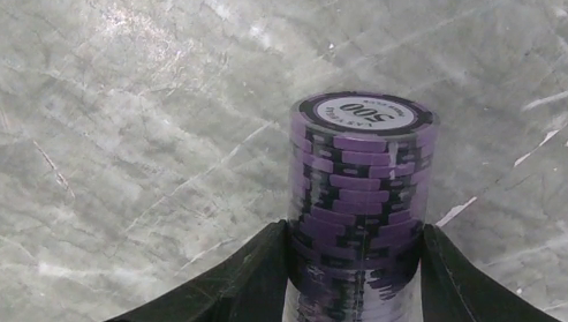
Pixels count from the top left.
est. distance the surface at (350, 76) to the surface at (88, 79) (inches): 3
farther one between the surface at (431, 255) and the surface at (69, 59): surface at (69, 59)
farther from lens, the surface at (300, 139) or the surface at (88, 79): surface at (88, 79)
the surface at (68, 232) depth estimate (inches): 7
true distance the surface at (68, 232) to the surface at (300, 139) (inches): 4
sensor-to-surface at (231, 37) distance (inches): 6
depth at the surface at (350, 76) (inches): 6
